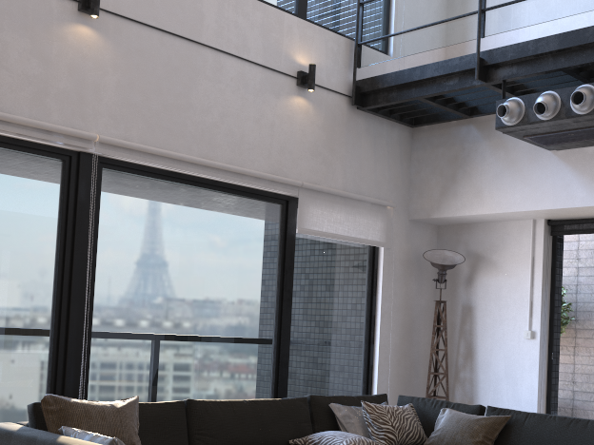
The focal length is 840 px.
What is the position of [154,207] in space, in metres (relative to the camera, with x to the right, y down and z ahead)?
(-0.87, -0.09, 5.20)

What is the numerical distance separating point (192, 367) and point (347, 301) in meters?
1.52

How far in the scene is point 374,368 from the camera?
21.2 ft

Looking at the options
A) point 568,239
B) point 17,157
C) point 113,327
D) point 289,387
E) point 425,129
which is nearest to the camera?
point 17,157

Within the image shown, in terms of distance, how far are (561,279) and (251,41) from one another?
2.98 metres

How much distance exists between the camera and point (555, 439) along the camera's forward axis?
4812 mm

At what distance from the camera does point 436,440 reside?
202 inches

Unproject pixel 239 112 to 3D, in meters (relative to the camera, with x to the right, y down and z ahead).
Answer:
(-0.38, -0.72, 5.62)

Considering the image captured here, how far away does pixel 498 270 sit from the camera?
6595 mm

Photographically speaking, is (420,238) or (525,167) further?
(420,238)

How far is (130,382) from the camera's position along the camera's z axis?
16.4ft

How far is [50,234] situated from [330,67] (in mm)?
2532

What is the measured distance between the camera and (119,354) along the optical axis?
4964 mm

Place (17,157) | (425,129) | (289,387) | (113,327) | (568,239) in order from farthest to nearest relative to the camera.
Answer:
(568,239), (425,129), (289,387), (113,327), (17,157)

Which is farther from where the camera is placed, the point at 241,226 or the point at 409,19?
the point at 409,19

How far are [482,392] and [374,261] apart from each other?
52.6 inches

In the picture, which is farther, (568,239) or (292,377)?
(568,239)

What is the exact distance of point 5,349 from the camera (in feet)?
14.7

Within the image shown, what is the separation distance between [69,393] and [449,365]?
331cm

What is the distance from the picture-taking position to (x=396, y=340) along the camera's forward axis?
663cm

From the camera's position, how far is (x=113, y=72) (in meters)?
4.97

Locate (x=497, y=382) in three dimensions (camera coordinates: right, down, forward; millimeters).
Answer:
(1559, 1246, 6461)

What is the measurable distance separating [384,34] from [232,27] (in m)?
1.23
